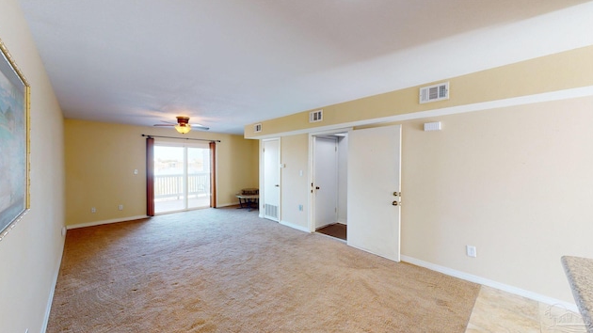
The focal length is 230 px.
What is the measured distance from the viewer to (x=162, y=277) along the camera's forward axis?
9.63ft

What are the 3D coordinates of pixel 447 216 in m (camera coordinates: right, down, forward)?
(1.93, 0.64, 2.98)

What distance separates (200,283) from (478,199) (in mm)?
3449

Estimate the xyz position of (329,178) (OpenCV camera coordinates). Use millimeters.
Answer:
(767, 272, 5368)

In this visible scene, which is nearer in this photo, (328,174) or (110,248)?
(110,248)

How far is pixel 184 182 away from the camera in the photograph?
22.5ft

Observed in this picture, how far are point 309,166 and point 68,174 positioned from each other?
528 centimetres

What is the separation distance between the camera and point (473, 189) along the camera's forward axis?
109 inches

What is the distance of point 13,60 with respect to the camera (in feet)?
4.18

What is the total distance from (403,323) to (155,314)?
2307mm

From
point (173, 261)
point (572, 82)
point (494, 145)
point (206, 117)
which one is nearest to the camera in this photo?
point (572, 82)

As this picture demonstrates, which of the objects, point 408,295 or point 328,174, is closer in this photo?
point 408,295

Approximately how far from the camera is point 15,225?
132 cm

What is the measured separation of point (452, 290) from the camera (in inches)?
103

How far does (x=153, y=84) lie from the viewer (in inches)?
115

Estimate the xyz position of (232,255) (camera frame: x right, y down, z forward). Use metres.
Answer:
(-0.98, 1.37, 3.58)

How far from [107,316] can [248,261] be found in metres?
1.60

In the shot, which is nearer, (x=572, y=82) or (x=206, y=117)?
(x=572, y=82)

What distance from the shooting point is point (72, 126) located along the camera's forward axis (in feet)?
16.8

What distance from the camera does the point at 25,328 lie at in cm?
148

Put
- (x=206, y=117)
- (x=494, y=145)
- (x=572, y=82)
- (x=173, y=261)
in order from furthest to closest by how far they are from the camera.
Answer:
(x=206, y=117)
(x=173, y=261)
(x=494, y=145)
(x=572, y=82)

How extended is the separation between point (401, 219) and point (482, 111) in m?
1.68

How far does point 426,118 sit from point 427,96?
315 mm
